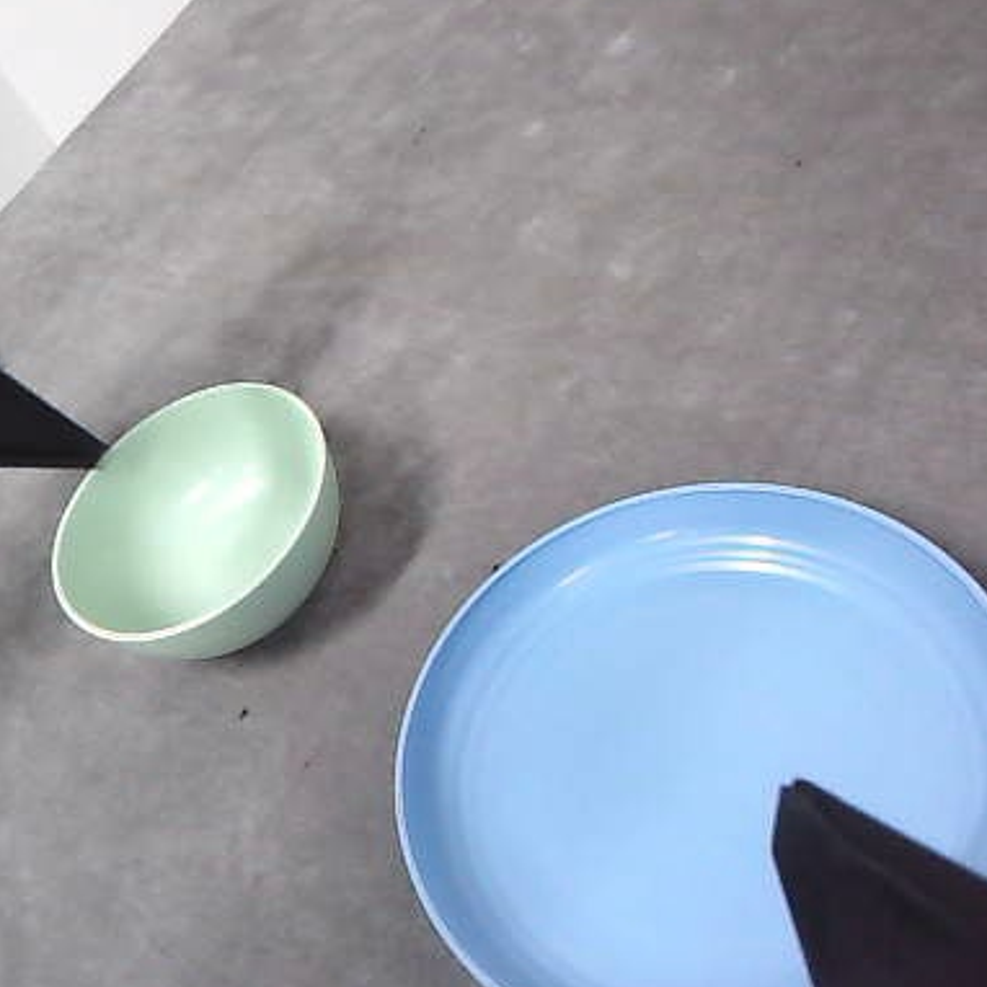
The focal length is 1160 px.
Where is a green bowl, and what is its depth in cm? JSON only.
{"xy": [197, 533], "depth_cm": 55.2}
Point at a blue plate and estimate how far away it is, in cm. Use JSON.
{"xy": [701, 647], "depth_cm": 40.7}
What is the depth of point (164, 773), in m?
0.485
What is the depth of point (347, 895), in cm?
41.7
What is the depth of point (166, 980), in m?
0.429
